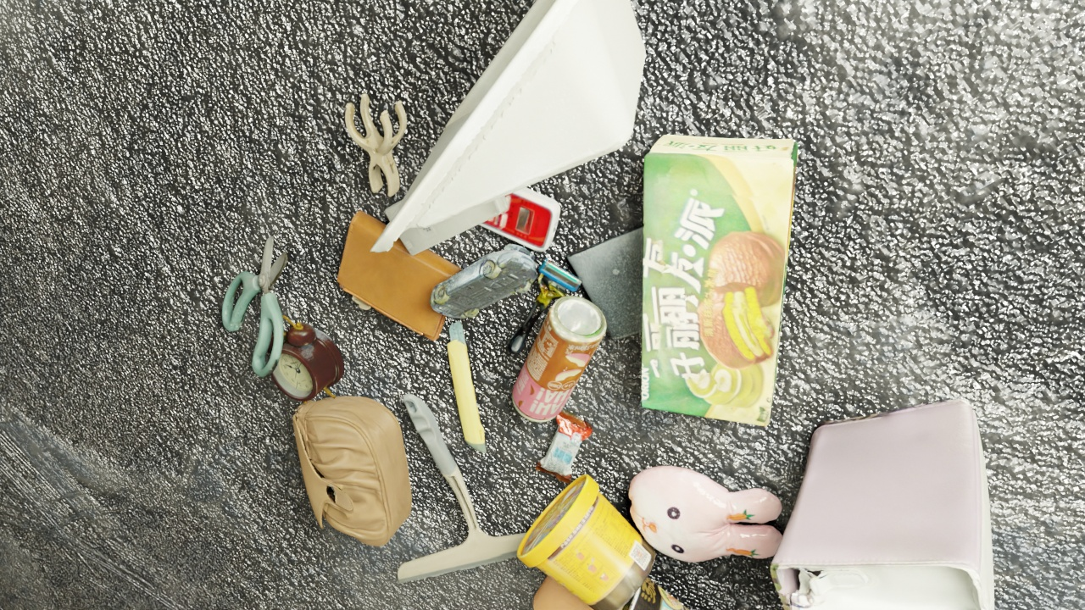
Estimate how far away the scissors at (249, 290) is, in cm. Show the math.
Edge pixels: (269, 237), (263, 376)
Physical size across the view ≈ 16.9 cm
Size in the image = √((269 - 263)² + (376 - 237)²) = 139 px
Focal length ≈ 780 px
Distance from the camera = focal length · physical size / size in the image = 780 · 16.9 / 139 = 94.8 cm
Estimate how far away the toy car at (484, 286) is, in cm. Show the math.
Edge pixels: (432, 309), (533, 259)
Physical size across the view ≈ 11.4 cm
Size in the image = √((533 - 432)² + (309 - 259)²) = 113 px
Distance from the camera = focal length · physical size / size in the image = 780 · 11.4 / 113 = 78.7 cm
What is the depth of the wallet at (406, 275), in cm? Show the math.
Edge pixels: (341, 260), (445, 318)
Physical size across the view ≈ 13.0 cm
Size in the image = √((445 - 341)² + (318 - 260)²) = 119 px
Distance from the camera = focal length · physical size / size in the image = 780 · 13.0 / 119 = 85.2 cm
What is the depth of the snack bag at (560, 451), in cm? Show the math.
Edge pixels: (577, 417), (552, 475)
Physical size across the view ≈ 7.1 cm
Size in the image = √((577 - 552)² + (475 - 417)²) = 63 px
Distance from the camera = focal length · physical size / size in the image = 780 · 7.1 / 63 = 87.9 cm
